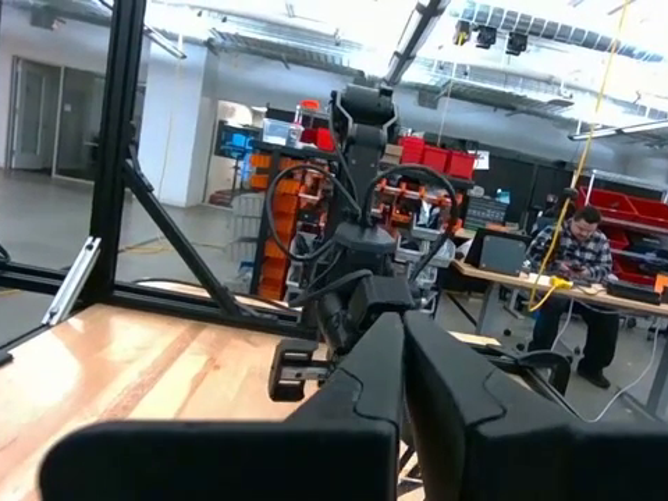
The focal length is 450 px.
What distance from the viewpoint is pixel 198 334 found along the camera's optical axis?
0.691 metres

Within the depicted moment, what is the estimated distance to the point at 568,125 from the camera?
4.719 m

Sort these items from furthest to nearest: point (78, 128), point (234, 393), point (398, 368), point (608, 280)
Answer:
point (78, 128), point (608, 280), point (234, 393), point (398, 368)

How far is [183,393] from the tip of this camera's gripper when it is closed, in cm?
47.7

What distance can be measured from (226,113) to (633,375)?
179.89 inches

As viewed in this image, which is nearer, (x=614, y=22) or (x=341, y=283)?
(x=341, y=283)

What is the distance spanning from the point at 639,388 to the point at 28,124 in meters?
5.929

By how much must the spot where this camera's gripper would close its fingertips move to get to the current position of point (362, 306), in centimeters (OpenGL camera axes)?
(1.0, -3.1, -29.2)

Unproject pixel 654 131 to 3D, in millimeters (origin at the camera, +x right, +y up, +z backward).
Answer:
(3472, 1287, -4691)

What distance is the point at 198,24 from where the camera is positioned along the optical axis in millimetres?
4787

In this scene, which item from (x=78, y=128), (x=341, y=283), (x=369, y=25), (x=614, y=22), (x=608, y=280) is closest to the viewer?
(x=341, y=283)

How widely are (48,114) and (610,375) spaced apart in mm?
5655

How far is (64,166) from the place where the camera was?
189.88 inches

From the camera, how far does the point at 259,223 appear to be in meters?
2.738

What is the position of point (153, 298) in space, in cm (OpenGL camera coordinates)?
(-29.8, -8.0, -76.0)

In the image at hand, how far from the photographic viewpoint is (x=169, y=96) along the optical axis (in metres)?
4.982

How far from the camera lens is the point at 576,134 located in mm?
4683

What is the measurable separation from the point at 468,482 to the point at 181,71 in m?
5.532

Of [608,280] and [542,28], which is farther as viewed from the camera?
[542,28]

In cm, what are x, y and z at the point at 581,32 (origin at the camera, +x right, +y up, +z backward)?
(213.0, 187.6, -376.8)

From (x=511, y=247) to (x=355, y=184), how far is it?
200.4 centimetres

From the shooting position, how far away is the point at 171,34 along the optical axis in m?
4.880

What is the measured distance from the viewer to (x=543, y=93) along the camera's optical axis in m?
4.576

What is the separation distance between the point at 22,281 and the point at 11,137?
16.499 feet

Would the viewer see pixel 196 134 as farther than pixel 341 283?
Yes

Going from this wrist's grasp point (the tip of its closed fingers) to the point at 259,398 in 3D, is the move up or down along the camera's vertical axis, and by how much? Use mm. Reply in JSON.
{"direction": "down", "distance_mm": 158}

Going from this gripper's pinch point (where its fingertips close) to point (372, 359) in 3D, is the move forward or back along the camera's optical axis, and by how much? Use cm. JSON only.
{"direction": "back", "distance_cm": 3.2}
